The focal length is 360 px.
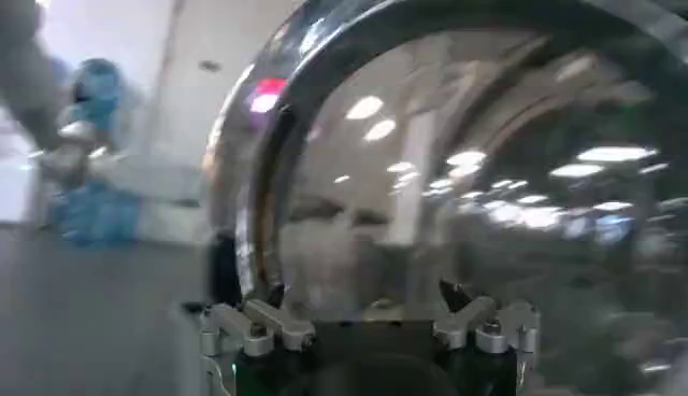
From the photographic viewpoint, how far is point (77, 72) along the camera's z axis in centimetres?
171.9
